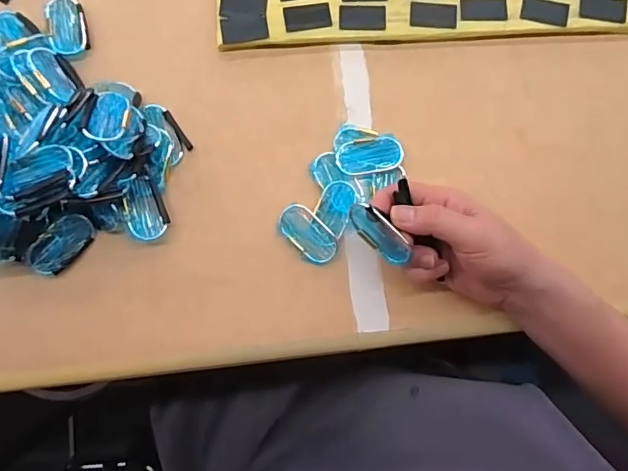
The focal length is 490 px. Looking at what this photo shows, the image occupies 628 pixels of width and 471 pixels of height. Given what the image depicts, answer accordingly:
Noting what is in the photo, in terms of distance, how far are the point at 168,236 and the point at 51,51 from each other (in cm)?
19.8

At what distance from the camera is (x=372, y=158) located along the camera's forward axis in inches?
16.92

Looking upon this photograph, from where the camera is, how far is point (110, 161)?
393mm

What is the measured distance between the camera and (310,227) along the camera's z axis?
42.0cm

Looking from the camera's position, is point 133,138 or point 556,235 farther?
point 556,235

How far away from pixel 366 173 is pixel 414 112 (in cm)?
7.5

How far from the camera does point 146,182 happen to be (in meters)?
0.418

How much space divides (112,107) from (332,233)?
0.684ft

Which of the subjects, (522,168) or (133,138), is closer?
(133,138)

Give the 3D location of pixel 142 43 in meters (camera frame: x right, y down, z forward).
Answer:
(-0.160, -0.178, 0.453)

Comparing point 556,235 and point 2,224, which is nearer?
point 2,224

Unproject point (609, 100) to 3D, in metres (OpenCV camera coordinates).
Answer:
(0.270, -0.124, 0.450)

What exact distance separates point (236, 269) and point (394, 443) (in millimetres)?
190

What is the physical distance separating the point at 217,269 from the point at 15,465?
464 mm

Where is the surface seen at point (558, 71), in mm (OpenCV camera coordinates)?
(224, -151, 452)

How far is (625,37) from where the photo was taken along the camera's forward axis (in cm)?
45.9

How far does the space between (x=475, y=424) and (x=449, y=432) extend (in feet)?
0.061

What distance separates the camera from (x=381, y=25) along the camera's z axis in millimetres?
447

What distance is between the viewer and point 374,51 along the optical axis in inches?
17.70

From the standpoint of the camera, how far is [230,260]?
0.428 m

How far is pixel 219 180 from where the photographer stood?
434 millimetres
